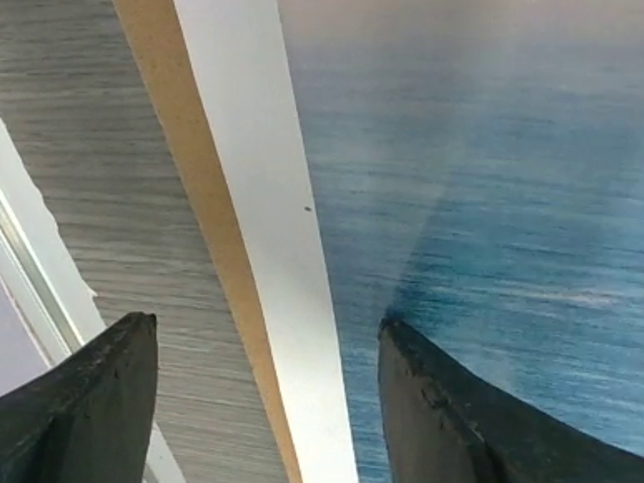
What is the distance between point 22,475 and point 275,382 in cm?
10.9

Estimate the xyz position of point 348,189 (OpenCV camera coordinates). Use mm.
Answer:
(5, -9, 129)

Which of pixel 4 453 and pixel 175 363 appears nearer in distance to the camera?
pixel 4 453

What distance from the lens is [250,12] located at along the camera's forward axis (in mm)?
111

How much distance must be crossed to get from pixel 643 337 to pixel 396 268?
4.6 cm

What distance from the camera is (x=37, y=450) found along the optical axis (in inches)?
3.03

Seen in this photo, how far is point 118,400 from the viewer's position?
11.0 cm

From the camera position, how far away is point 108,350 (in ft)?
0.39

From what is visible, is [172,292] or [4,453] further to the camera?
[172,292]

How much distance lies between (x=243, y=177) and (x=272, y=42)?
29 millimetres

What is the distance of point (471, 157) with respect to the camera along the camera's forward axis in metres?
0.12

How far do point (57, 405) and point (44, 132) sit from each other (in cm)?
7.1

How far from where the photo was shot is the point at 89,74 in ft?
0.43

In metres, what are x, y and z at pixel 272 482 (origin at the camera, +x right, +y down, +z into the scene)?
(-0.015, 0.072, 0.215)

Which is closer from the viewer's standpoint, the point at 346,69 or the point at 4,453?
the point at 4,453

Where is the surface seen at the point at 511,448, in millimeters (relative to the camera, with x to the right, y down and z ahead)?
(21, 23, 80)

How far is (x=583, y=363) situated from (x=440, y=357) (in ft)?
0.13

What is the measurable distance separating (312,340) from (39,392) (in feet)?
0.24

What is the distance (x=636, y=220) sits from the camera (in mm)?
117

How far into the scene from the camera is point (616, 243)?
0.398 feet

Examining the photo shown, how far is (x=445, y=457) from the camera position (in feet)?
0.30

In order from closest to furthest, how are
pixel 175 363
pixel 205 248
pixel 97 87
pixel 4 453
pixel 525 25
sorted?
pixel 4 453, pixel 525 25, pixel 97 87, pixel 205 248, pixel 175 363

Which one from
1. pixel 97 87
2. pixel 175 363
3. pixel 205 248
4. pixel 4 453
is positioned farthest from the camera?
pixel 175 363
